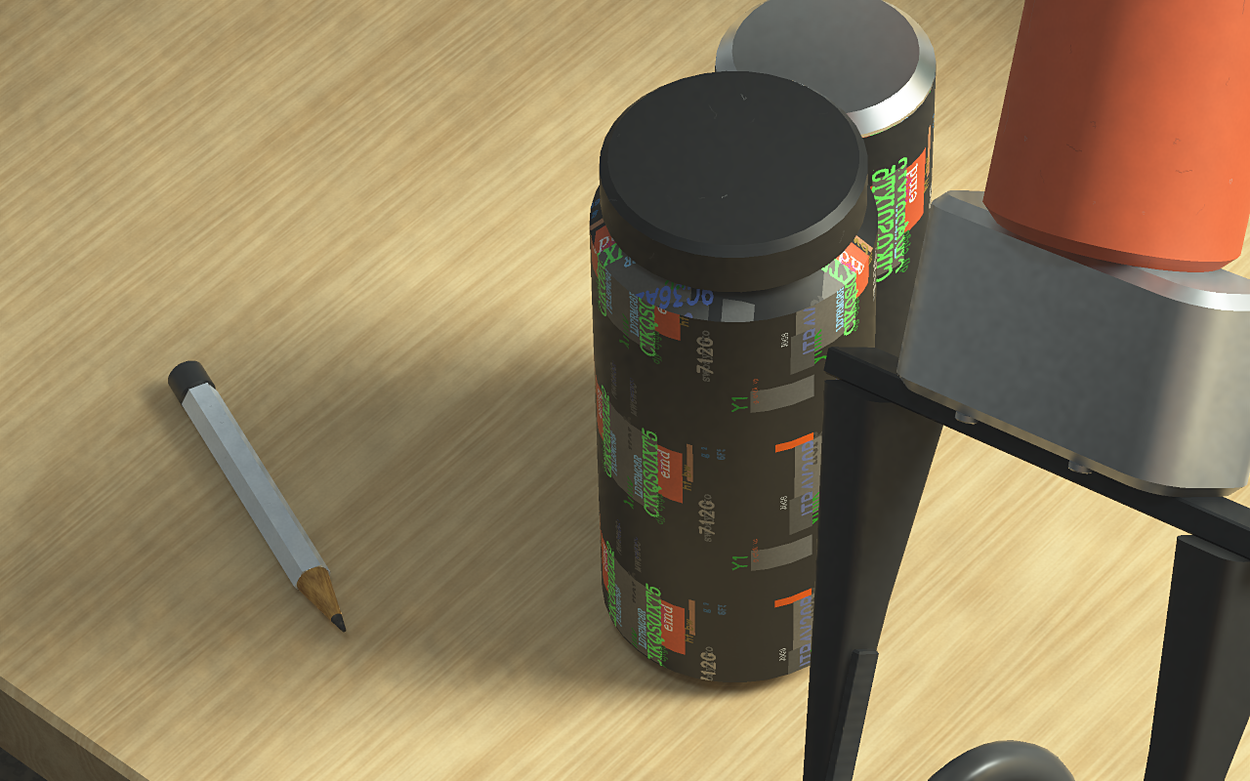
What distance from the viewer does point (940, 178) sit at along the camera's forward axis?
4.319ft

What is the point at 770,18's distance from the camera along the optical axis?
1.16m

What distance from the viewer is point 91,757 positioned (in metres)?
1.19

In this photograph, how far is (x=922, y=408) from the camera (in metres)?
1.00

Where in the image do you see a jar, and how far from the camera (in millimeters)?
(723, 360), 1104 millimeters

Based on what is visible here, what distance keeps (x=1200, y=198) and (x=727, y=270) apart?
167mm

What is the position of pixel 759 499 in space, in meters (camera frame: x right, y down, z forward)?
(0.032, 0.026, 1.138)

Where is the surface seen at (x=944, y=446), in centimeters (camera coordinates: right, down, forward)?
(8.3, 1.5, 124.8)

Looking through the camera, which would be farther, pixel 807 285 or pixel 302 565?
pixel 302 565

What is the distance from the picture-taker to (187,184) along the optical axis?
1.32m

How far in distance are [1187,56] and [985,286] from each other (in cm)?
6.9

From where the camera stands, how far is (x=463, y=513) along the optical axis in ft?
4.05

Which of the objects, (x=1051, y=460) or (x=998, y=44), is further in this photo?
(x=998, y=44)

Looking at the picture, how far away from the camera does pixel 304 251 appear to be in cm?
130.2

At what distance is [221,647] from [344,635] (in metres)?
0.03

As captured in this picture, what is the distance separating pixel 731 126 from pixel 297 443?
19.5cm

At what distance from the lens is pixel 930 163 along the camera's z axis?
1.17 meters

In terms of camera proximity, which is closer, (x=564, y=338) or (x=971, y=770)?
(x=971, y=770)
